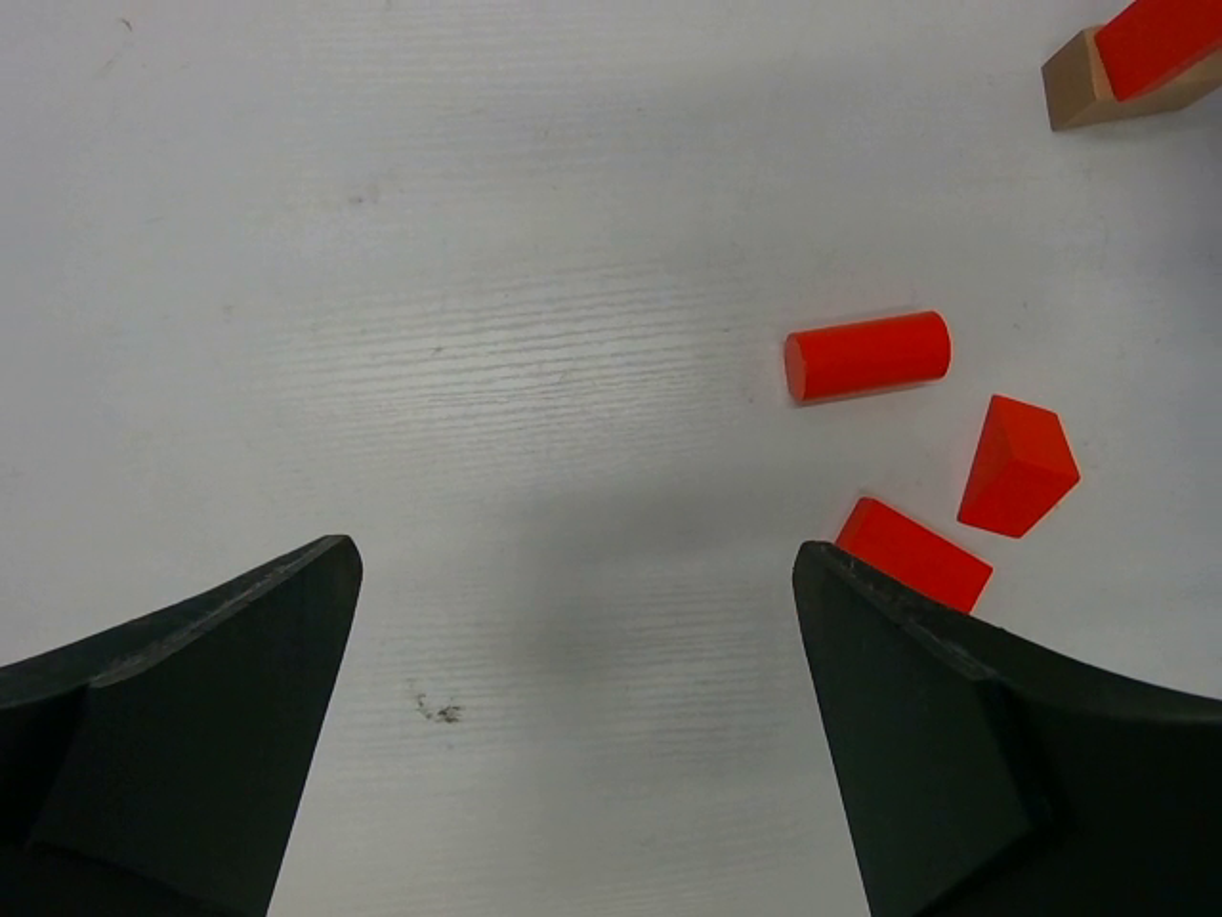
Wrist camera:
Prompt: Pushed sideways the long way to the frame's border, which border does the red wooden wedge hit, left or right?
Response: left

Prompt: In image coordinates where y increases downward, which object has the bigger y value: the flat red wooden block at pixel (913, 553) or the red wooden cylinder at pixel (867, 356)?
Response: the flat red wooden block

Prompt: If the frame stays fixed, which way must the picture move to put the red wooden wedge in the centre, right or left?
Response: left

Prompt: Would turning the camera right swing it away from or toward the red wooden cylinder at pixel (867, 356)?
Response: toward

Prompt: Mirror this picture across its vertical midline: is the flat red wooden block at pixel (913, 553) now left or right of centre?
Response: left

